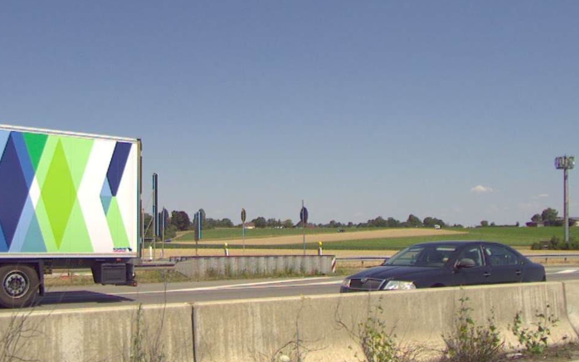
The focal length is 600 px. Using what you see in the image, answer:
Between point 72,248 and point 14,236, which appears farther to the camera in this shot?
point 72,248

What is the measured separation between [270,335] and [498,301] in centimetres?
369

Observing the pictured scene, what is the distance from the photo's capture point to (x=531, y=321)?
8357 millimetres

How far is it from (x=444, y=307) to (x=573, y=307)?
9.36 ft

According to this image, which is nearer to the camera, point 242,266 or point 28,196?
point 28,196

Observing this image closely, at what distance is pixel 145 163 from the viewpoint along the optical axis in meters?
14.9

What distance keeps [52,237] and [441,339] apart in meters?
9.42

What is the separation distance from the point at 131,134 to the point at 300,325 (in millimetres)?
10138

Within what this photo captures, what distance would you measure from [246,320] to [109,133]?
9942mm

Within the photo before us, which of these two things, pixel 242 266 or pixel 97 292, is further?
pixel 242 266

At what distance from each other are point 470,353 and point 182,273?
1777 centimetres

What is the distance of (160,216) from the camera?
1505 centimetres

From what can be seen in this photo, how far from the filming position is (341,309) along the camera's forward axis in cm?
638

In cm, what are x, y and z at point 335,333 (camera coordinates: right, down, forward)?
(46, 151, 630)

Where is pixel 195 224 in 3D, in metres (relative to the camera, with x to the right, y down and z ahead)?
(-5.65, 2.48, 35.34)

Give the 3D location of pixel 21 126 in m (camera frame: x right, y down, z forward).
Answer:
(-6.10, -1.23, 13.01)

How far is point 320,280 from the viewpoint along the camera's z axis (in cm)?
2050

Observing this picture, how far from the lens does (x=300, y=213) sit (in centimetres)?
2979

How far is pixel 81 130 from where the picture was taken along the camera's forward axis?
13924mm

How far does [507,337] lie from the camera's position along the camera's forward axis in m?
7.93

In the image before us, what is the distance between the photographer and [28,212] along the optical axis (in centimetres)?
1289

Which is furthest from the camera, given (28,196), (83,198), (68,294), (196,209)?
(196,209)

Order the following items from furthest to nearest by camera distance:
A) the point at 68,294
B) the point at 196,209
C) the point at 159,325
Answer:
the point at 196,209 → the point at 68,294 → the point at 159,325
